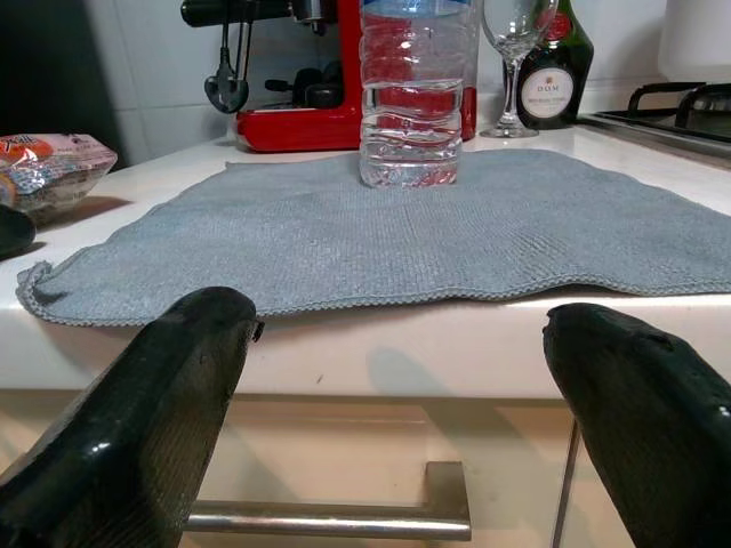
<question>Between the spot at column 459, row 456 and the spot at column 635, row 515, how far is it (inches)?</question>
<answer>4.7 inches.</answer>
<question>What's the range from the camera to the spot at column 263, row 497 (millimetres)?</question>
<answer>201 millimetres.</answer>
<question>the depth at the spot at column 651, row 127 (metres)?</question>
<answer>0.450 metres.</answer>
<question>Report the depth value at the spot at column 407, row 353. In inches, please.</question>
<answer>5.8 inches.</answer>
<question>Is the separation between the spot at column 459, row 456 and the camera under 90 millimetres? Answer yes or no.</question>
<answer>No.</answer>
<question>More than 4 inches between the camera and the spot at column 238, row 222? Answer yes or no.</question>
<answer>Yes.</answer>
